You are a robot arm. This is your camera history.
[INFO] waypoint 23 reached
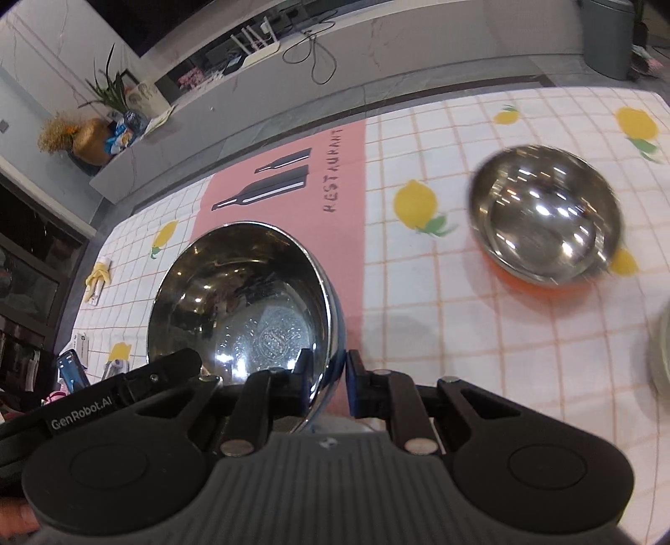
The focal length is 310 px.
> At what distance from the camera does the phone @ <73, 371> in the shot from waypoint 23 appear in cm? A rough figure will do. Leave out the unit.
32
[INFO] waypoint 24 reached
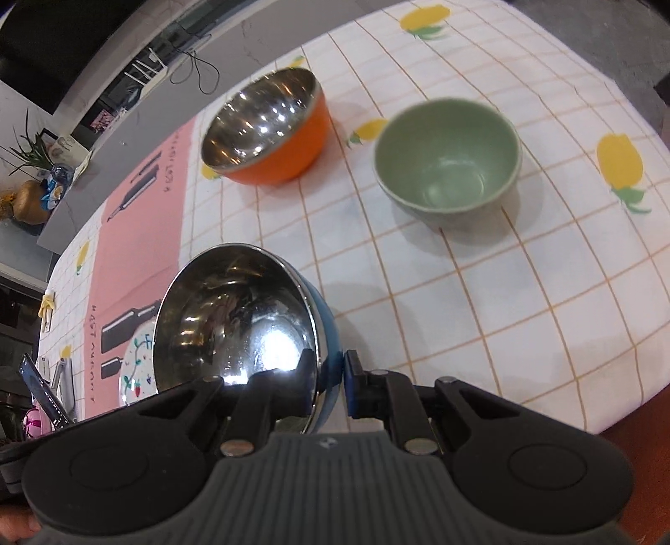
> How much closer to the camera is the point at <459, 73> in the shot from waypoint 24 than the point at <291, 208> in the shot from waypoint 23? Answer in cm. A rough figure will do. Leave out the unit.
14
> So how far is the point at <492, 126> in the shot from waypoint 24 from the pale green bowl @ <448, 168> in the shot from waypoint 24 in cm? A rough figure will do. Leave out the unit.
5
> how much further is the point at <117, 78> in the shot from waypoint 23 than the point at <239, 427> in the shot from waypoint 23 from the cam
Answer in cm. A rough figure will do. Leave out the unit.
119
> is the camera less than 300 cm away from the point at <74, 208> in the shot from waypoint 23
yes
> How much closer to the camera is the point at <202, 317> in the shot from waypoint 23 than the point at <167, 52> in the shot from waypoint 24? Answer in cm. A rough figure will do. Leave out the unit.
95
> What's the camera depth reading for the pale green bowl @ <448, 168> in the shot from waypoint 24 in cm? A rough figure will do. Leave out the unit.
22
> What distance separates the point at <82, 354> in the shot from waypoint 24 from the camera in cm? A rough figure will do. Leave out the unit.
42
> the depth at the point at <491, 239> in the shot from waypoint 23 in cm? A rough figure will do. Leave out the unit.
21
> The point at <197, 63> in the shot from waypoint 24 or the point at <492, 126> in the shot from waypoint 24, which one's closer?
point at <492, 126> in the shot from waypoint 24
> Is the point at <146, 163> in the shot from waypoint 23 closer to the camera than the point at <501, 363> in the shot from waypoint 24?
no
